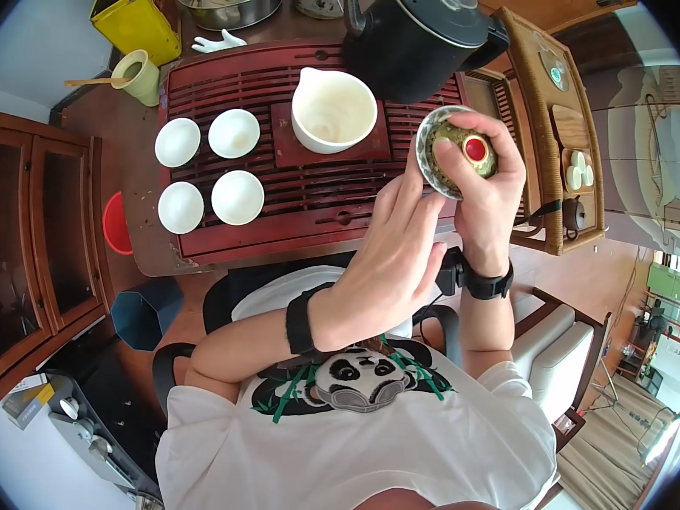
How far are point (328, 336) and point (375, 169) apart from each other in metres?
0.209

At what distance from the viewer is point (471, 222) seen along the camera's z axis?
0.198 m

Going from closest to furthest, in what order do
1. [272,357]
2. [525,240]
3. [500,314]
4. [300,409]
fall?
[300,409], [272,357], [500,314], [525,240]

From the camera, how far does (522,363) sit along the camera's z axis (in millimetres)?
893

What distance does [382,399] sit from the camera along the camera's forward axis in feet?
0.736

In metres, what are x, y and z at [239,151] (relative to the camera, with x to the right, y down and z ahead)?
(-0.105, -0.109, 0.246)

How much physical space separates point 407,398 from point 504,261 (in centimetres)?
16.1

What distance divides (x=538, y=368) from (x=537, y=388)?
11.3cm

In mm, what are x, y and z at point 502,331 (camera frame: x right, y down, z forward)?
(212, 99, 282)

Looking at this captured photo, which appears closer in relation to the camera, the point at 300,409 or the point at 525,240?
the point at 300,409

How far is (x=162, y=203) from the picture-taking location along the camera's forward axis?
225mm

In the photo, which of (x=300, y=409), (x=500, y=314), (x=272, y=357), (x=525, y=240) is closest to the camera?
(x=300, y=409)

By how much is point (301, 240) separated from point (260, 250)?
0.168ft

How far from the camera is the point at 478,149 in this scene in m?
0.173

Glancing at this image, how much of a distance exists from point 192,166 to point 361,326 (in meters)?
0.256

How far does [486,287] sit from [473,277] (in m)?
0.019

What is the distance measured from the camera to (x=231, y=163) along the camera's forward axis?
270mm

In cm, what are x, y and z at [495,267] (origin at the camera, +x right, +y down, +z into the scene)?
(14.7, 1.1, 21.6)

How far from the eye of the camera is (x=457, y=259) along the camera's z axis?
0.849ft

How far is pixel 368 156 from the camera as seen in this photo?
30.2cm

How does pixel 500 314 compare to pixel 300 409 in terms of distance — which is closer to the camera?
pixel 300 409

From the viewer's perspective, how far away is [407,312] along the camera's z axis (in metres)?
0.202
